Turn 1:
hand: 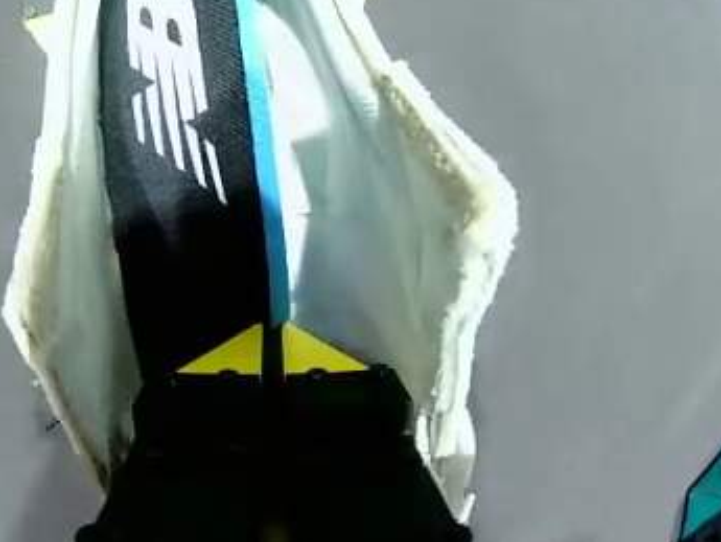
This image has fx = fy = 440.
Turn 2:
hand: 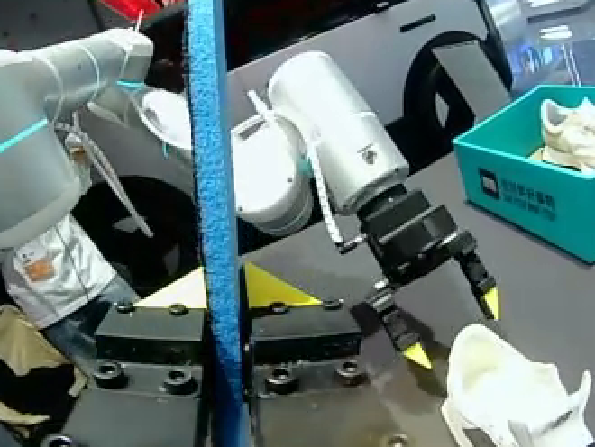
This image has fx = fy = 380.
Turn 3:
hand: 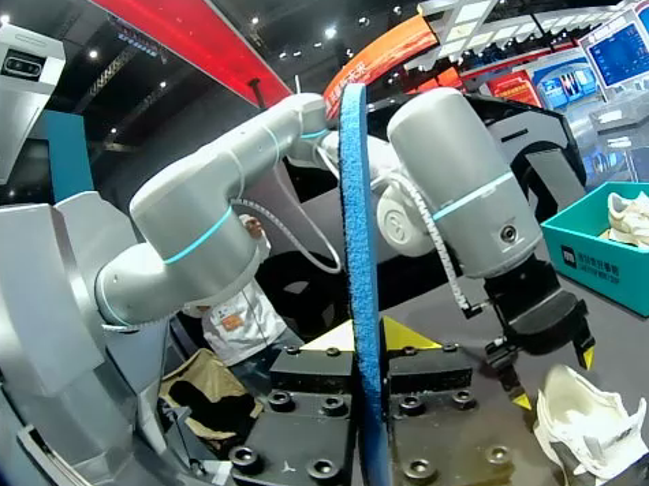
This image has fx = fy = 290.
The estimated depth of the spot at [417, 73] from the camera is 5951 mm.
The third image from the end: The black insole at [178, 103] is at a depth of 92 mm.
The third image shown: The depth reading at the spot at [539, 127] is 2088 mm.
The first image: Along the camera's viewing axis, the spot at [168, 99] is 92 mm out.
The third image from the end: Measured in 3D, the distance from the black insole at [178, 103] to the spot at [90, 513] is 168 mm.
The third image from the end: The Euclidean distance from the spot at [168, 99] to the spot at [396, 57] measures 127 mm.
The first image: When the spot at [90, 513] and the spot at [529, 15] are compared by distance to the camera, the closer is the spot at [90, 513].
